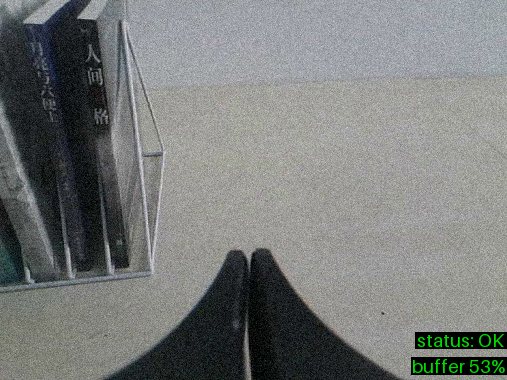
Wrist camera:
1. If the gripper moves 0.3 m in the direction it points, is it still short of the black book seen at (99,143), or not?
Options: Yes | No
No
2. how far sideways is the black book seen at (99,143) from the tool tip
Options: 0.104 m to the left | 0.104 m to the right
0.104 m to the left
